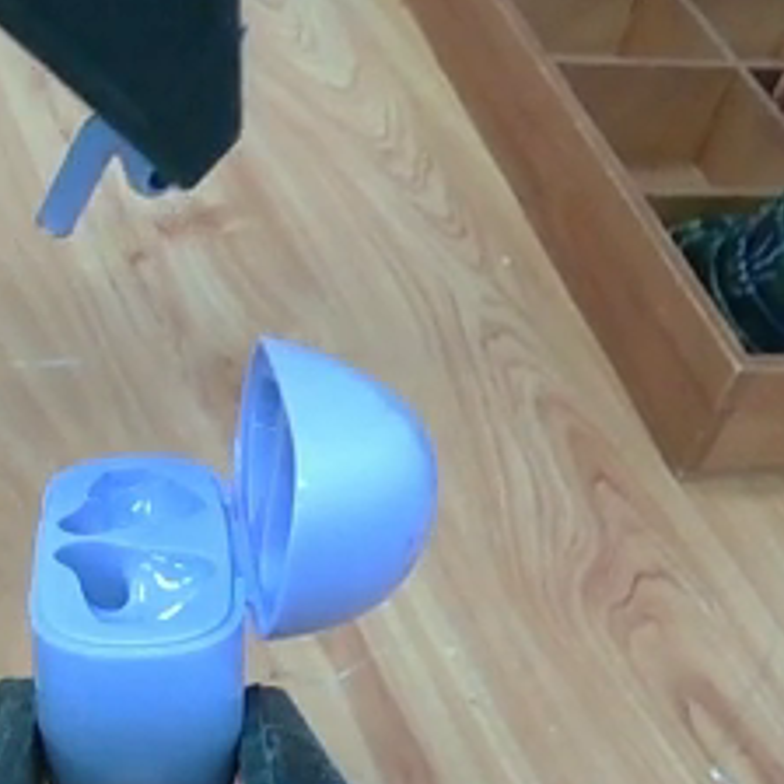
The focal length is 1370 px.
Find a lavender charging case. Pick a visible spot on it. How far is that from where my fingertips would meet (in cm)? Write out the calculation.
Where the fingertips would meet: at (143, 720), depth ≈ 14.9 cm
Lavender charging case: at (162, 558), depth ≈ 13.1 cm
Ahead = object depth - fingertip depth = 13.1 - 14.9 = -1.8 cm
Right of the fingertips ≈ 0.3 cm
Down from the fingertips ≈ -1.8 cm
Straight-line distance = √(ahead² + right² + down²) = √((-1.8)² + 0.3² + (-1.8)²) = 2.6 cm
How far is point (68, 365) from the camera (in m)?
0.439
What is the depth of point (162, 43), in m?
0.178
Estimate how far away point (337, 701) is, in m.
0.368
